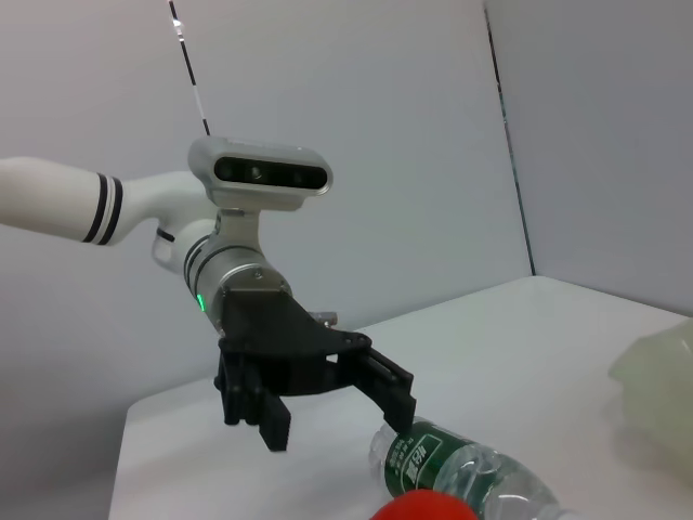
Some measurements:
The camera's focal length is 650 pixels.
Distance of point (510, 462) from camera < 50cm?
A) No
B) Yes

B)

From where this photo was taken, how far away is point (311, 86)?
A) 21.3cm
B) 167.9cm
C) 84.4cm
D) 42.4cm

C)

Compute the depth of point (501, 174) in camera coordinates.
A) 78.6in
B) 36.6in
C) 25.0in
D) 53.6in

B)

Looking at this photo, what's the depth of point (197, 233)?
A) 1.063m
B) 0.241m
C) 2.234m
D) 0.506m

D)

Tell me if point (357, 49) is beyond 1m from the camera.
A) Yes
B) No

B)

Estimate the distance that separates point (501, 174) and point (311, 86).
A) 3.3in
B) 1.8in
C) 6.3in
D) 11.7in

D)

